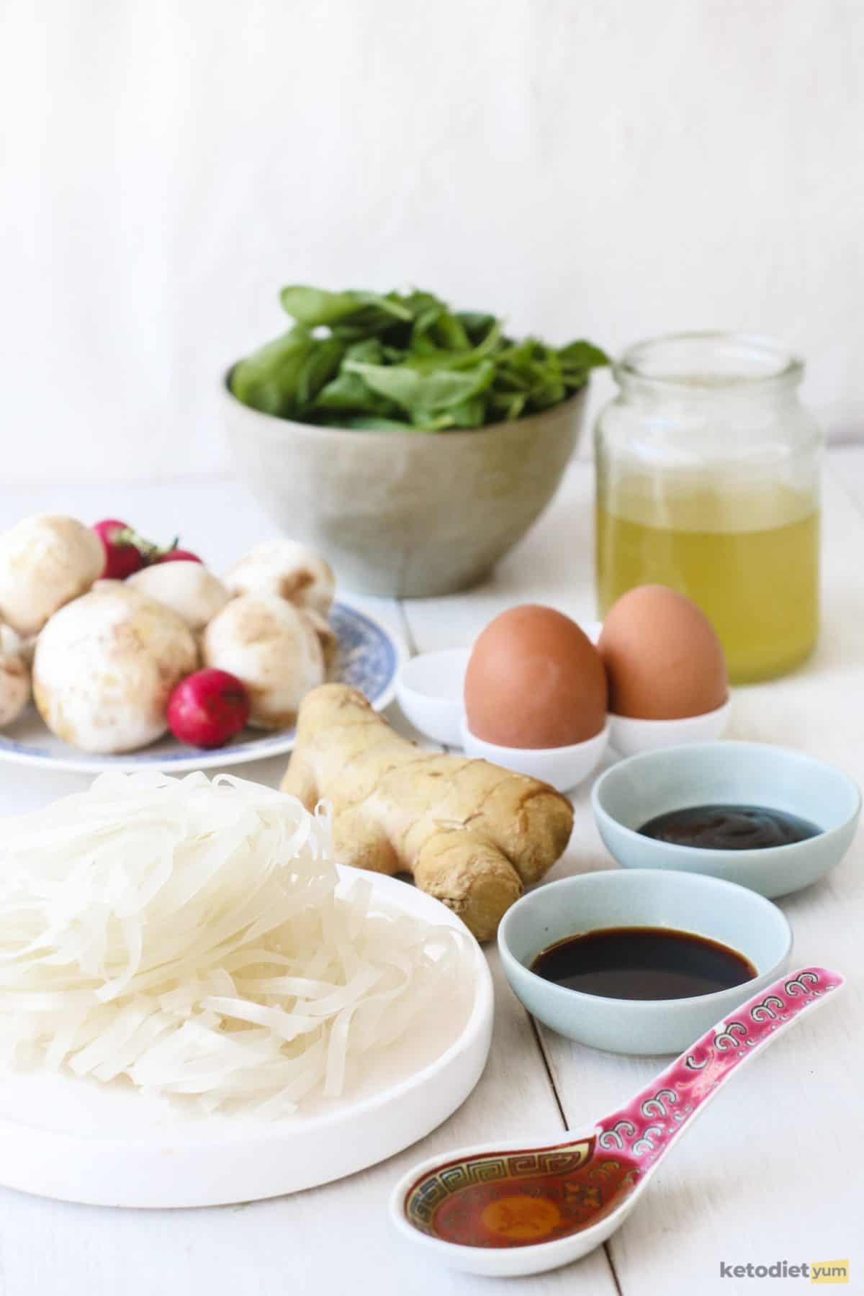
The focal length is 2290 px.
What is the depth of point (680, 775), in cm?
69.7
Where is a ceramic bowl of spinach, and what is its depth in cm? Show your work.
Pixel: (405, 434)
Edge pixels: (228, 416), (570, 453)
Size in pixels = sqrt((570 - 228)^2 + (453 - 416)^2) = 344 px
Real size ≈ 12.9 cm
Distance = focal length * real size / size in pixels = 2290 * 12.9 / 344 = 85.9 cm
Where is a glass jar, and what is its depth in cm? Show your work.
Pixel: (716, 492)
Edge pixels: (677, 336), (759, 678)
Size in pixels = sqrt((759 - 677)^2 + (678 - 336)^2) = 352 px
Real size ≈ 12.3 cm
Distance = focal length * real size / size in pixels = 2290 * 12.3 / 352 = 80.0 cm
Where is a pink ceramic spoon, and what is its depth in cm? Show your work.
Pixel: (592, 1163)
Edge pixels: (429, 1252), (841, 984)
Size in pixels = sqrt((841 - 429)^2 + (1252 - 984)^2) = 491 px
Real size ≈ 12.0 cm
Distance = focal length * real size / size in pixels = 2290 * 12.0 / 491 = 56.0 cm
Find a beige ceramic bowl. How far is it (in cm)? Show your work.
Pixel: (406, 492)
Edge pixels: (248, 484), (551, 494)
Size in pixels = sqrt((551 - 248)^2 + (494 - 484)^2) = 303 px
Real size ≈ 11.3 cm
Distance = focal length * real size / size in pixels = 2290 * 11.3 / 303 = 85.4 cm
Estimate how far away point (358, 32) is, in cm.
97.2
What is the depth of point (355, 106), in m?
0.987
